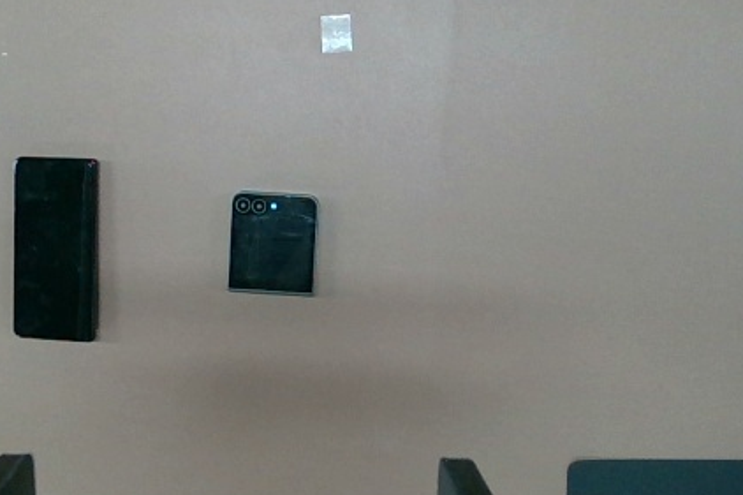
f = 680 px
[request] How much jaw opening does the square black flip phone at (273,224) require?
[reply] 6.9 centimeters
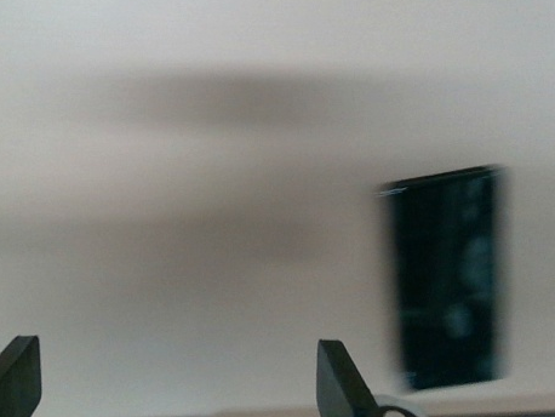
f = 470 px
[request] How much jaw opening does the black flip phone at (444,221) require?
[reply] 6.9 centimeters
